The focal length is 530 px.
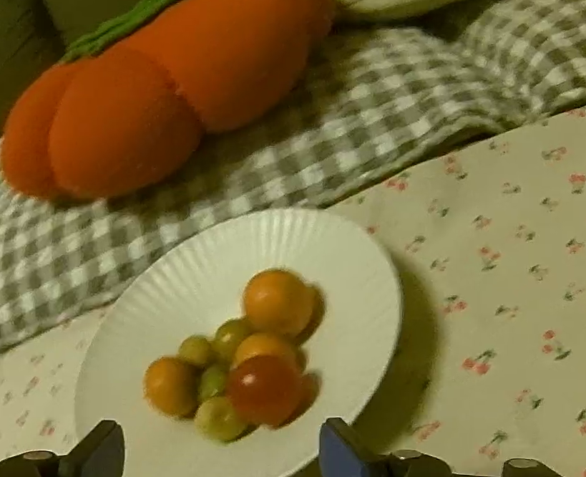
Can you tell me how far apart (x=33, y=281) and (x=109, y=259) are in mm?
84

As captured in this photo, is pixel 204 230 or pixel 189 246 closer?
pixel 189 246

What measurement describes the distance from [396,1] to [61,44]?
24.77 inches

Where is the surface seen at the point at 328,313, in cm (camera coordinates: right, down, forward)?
(2.1, 4.4, 31.3)

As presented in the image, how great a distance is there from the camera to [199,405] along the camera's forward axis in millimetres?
299

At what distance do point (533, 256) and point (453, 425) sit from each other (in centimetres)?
12.0

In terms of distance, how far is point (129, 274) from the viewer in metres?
0.426

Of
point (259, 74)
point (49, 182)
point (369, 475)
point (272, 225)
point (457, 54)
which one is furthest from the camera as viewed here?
point (457, 54)

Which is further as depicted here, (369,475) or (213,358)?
(213,358)

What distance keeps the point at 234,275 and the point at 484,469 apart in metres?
0.212

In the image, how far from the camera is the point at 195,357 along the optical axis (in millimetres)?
316

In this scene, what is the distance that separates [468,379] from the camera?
0.263 meters

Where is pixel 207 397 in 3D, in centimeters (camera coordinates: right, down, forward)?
(-4.8, 9.0, 29.3)

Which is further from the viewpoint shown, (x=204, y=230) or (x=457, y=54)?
(x=457, y=54)

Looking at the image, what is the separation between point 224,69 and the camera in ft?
1.284

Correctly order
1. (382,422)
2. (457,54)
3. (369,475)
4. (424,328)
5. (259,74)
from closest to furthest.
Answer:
(369,475), (382,422), (424,328), (259,74), (457,54)

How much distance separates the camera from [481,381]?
259mm

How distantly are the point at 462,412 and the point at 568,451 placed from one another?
2.35 inches

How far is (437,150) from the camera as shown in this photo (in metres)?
0.389

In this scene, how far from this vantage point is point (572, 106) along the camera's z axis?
365mm

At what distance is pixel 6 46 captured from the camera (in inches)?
32.07

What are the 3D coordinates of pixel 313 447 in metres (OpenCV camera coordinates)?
(0.011, 0.093, 0.229)

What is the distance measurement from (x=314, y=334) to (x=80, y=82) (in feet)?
0.962
